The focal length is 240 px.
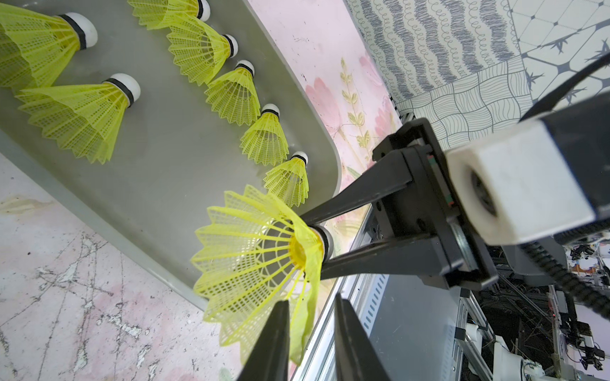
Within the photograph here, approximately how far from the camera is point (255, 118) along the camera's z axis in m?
0.310

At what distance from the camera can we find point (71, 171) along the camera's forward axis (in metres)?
0.211

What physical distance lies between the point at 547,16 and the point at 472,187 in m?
0.614

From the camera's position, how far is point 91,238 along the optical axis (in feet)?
0.730

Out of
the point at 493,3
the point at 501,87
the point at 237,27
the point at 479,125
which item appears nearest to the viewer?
the point at 237,27

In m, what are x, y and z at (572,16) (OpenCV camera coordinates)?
(0.497, -0.302, 0.412)

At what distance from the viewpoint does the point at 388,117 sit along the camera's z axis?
59.6 cm

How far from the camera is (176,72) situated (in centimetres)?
27.7

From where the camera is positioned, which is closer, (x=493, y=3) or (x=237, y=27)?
(x=237, y=27)

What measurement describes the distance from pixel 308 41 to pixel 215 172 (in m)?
0.299

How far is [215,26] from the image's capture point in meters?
0.306

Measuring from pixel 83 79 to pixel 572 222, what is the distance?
339mm

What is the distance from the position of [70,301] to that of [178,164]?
5.57 inches

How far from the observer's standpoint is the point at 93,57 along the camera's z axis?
23.0 centimetres

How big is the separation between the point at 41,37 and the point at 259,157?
0.215 m

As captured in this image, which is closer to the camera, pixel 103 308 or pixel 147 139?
pixel 103 308

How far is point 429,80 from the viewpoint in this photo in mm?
612

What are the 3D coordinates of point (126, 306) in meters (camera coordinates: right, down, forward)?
(-0.168, 0.101, 0.234)

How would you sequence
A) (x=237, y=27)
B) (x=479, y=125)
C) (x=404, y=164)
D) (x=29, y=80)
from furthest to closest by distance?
(x=479, y=125) → (x=237, y=27) → (x=29, y=80) → (x=404, y=164)

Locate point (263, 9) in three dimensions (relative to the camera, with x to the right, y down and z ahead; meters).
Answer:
(-0.066, -0.273, 0.373)

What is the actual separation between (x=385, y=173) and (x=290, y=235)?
6.6 centimetres

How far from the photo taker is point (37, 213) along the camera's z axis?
203 millimetres
